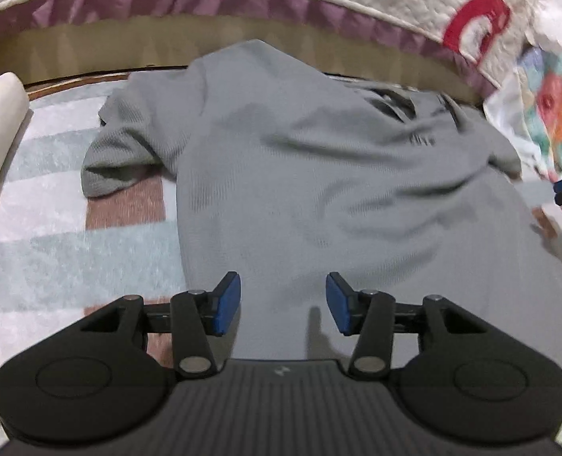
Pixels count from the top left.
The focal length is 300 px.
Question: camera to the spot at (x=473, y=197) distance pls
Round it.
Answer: 31 centimetres

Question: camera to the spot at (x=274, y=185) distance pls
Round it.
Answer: 25 centimetres

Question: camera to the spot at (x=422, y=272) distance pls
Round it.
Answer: 24 centimetres

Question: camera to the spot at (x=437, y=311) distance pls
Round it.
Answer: 9 centimetres

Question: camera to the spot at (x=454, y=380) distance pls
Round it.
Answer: 5 centimetres

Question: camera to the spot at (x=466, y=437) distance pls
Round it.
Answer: 4 centimetres

